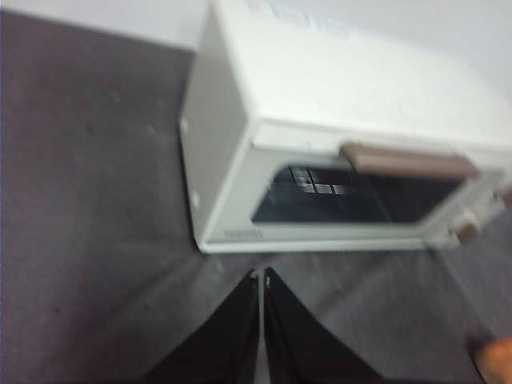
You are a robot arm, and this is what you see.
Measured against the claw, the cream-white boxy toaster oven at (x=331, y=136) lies right.
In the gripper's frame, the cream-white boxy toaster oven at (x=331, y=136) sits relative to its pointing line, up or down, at 1.5 cm up.
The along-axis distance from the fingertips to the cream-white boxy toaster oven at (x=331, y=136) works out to 16.1 cm.
